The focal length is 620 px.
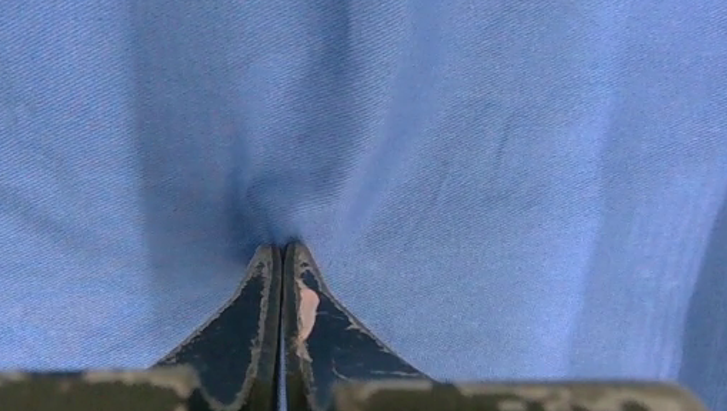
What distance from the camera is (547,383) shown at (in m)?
0.035

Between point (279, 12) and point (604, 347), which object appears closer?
point (279, 12)

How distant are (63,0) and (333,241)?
0.261 ft

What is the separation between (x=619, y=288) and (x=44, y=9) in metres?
0.156

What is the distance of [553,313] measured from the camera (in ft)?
0.565

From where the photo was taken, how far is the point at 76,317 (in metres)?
0.142

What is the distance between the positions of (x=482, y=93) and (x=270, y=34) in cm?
5.0

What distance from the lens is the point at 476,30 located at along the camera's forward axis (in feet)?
0.449

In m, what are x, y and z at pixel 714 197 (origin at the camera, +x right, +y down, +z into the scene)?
(0.089, -0.002, 0.169)

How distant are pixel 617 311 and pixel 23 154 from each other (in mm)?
156

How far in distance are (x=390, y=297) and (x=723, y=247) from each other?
0.091m

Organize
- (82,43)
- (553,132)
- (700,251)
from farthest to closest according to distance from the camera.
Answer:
(700,251), (553,132), (82,43)

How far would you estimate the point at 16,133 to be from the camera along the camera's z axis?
12.3 cm

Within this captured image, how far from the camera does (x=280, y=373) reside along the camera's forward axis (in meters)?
0.082

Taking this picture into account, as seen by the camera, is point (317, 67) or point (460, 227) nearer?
point (317, 67)

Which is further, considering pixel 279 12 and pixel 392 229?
pixel 392 229

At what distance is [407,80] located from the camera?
13.8cm

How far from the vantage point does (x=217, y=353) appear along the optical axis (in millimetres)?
81

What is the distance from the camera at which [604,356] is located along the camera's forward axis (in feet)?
0.597

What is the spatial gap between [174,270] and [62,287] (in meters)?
0.027

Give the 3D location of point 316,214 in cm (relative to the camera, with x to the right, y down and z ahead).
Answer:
(-1.1, 0.2, 14.5)

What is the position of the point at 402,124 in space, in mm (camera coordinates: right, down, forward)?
(8, -18, 141)

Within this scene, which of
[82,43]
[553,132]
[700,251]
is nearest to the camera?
[82,43]
